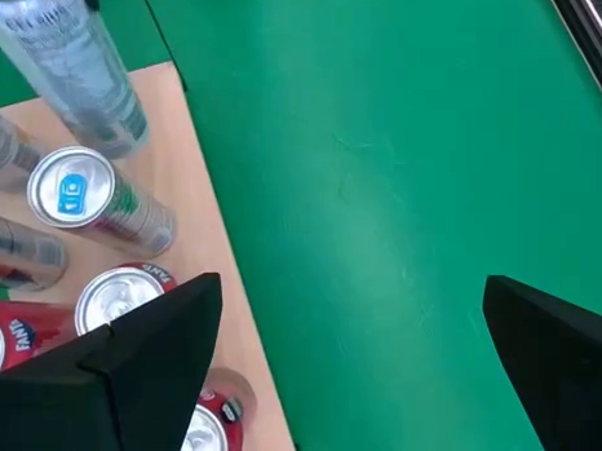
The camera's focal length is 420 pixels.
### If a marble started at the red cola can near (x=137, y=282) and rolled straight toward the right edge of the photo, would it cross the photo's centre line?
yes

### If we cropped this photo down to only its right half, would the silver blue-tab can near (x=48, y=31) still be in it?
no

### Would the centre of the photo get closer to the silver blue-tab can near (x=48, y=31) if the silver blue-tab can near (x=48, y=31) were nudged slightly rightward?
yes

